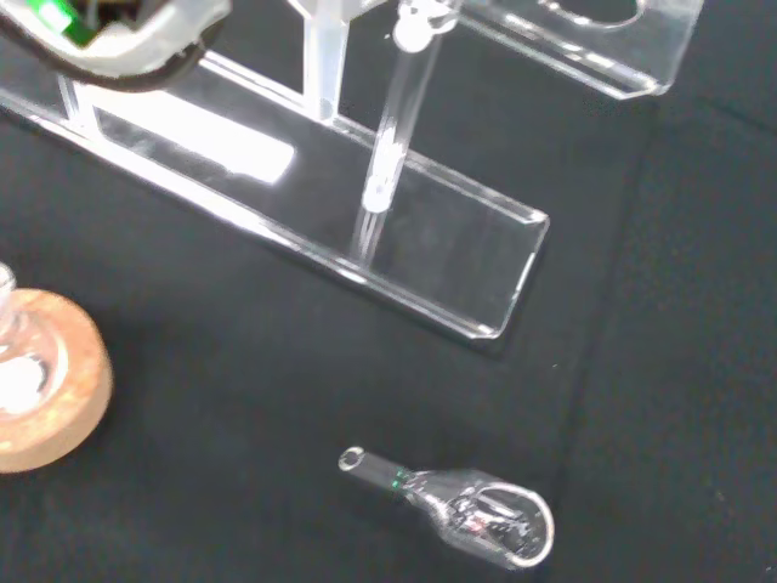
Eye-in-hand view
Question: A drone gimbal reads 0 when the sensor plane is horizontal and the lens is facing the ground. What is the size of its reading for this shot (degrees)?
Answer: Approx. 31 deg.

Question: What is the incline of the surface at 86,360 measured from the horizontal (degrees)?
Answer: Approx. 10 deg.

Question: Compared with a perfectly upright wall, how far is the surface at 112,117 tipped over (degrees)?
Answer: Approx. 90 deg.

